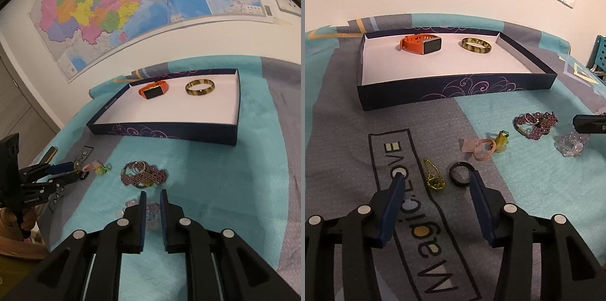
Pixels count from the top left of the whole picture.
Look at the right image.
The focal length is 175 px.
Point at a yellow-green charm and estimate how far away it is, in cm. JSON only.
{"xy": [502, 141], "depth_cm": 15.2}
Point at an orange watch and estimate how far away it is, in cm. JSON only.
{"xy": [421, 43], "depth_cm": 24.9}
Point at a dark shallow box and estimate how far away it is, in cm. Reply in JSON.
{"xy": [458, 89], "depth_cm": 19.5}
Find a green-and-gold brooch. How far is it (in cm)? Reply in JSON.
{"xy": [433, 178], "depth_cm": 13.2}
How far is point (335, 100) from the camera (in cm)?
18.0
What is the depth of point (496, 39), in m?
0.348
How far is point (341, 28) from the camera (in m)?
0.284
